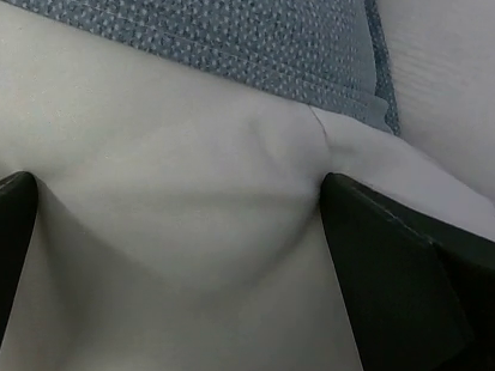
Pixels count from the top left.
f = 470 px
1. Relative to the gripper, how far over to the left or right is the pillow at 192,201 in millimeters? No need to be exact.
Right 7 millimeters.
